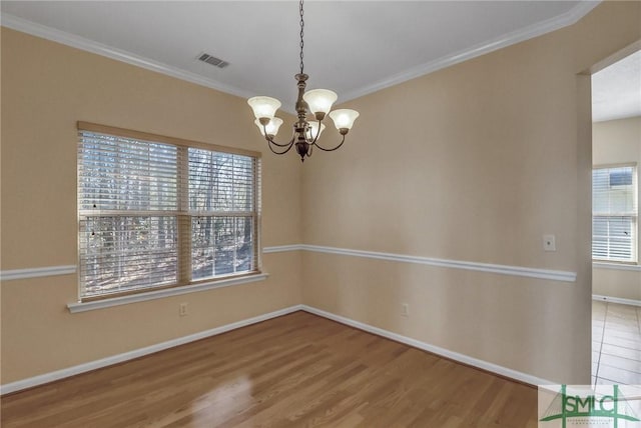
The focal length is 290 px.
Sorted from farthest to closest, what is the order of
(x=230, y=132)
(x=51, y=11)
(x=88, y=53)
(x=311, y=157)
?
(x=311, y=157) → (x=230, y=132) → (x=88, y=53) → (x=51, y=11)

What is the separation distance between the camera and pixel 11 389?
220 cm

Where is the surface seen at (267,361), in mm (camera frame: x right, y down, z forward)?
(-484, 1359, 2713)

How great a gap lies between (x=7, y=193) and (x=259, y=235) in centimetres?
225

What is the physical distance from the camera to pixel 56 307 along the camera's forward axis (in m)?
2.40

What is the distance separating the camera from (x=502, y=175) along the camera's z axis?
8.13 feet

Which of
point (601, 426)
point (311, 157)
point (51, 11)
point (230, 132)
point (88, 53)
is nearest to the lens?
point (601, 426)

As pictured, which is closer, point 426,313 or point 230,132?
point 426,313

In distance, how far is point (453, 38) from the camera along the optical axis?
2471 mm

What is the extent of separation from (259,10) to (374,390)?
2961mm

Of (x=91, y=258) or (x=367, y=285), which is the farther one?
(x=367, y=285)

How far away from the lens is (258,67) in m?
2.96

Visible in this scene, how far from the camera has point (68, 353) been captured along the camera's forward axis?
96.3 inches

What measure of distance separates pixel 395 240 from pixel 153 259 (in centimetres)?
249

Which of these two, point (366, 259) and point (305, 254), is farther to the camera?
point (305, 254)

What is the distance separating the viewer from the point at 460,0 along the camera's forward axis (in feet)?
6.66

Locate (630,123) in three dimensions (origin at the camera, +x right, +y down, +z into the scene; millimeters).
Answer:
(4596, -1344, 4371)

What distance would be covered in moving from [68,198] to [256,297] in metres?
2.16

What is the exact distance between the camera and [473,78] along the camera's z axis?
264cm

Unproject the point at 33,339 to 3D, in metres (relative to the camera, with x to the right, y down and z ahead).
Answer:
(-2.23, 0.98, 2.29)

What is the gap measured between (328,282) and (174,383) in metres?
2.04

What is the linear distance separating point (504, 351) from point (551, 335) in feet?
1.25

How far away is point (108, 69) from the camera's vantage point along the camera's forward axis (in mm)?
2646
